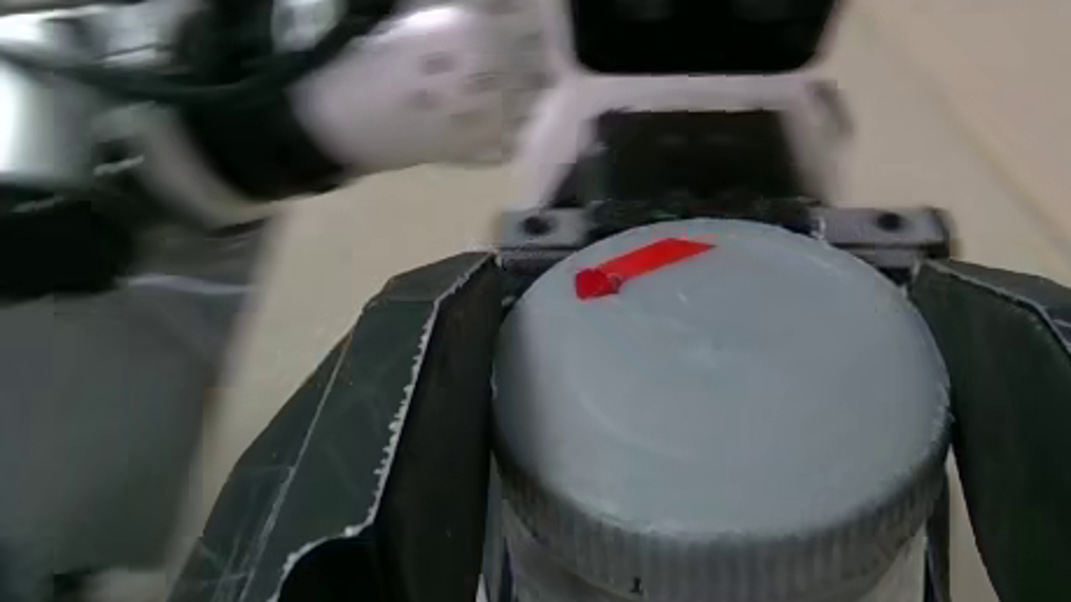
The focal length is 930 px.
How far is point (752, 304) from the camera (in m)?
0.10
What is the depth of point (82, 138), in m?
0.24
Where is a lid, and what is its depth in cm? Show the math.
Position in the image: (719, 414)
Edge pixels: (495, 416), (948, 416)
Size in the image = 948 − 495 = 453 px
Physical size ≈ 4.2 cm
Distance = focal length × physical size / size in the image = 930 × 4.2 / 453 = 8.6 cm
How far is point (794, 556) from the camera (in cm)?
7.5
